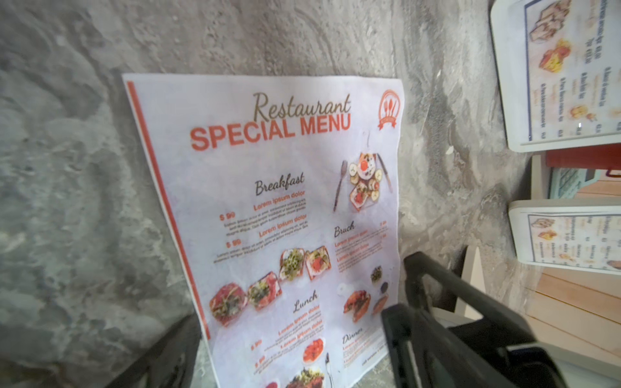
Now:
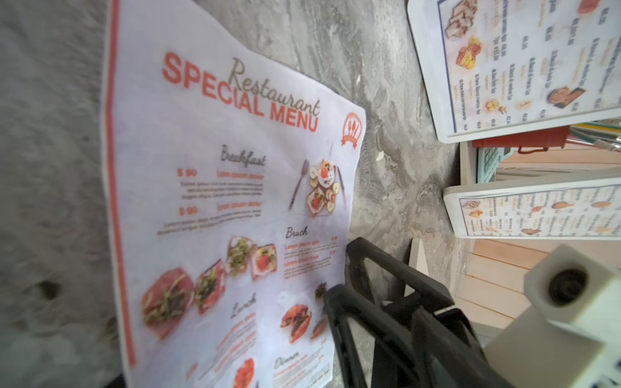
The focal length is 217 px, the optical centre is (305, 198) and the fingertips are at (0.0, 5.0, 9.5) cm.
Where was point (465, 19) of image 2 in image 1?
[555, 22]
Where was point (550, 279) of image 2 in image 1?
out of view
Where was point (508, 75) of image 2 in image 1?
[602, 79]
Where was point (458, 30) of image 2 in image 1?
[545, 33]
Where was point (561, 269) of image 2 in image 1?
out of view
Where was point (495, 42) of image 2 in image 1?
[588, 44]
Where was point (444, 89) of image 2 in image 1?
[522, 93]
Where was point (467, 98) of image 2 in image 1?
[549, 104]
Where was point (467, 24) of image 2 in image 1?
[556, 27]
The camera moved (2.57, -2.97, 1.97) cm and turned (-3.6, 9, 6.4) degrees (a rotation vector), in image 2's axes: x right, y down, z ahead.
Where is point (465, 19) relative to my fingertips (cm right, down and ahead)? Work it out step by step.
Match in image 1: (555, 22)
Lens distortion: small
Without the rotation = (555, 22) rotated by (3.6, -9, -6.4) degrees = (479, 3)
Shift in y = 3 − 19 = -16 px
Pixels from centre = 3 − 198 = -195 px
Depth = (focal length × move down − pixels from centre × move ahead) / shift = (217 × (-2.97) − (-195) × 1.97) / (-16) = (-644.49 − (-384.15)) / (-16) = -260.34 / (-16) = 16.3 cm
Right of the camera ≈ 12.1 cm
Down from the camera ≈ -12.6 cm
Offset = (right, down, depth) − fingertips = (12.1, -12.6, 16.3) − (0.0, 5.0, 9.5) = (12.1, -17.6, 6.8) cm
Would the fingertips close on that exact spot? no
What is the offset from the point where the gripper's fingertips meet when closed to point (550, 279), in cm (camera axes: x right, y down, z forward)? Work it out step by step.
Match in image 1: out of view, so can't triangulate
Depth ≈ 11.0 cm
Right of the camera ≈ 12.5 cm
Down from the camera ≈ 3.8 cm
Offset = (right, down, depth) − fingertips = (12.5, 3.8, 11.0) − (0.0, 5.0, 9.5) = (12.5, -1.2, 1.5) cm
Would the fingertips close on that exact spot? no
